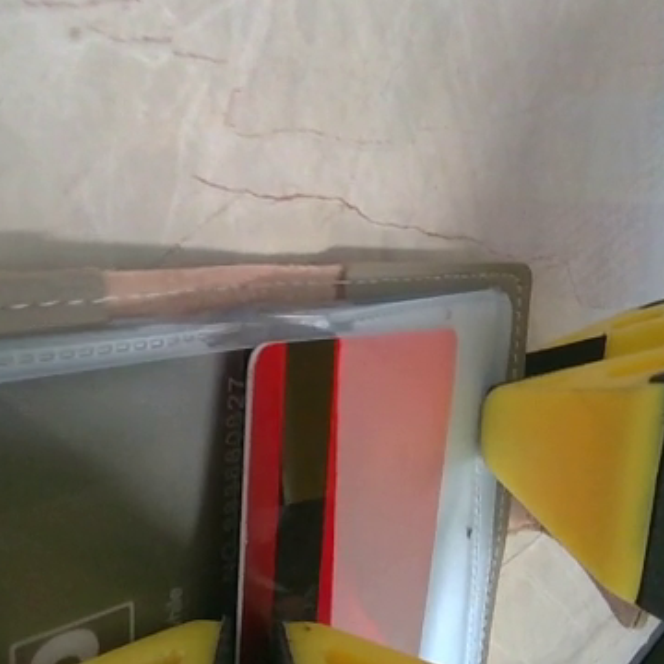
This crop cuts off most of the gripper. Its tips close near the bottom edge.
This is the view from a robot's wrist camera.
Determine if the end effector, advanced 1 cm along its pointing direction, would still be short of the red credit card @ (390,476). yes
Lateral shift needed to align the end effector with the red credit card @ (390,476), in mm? From here, 22 mm right.
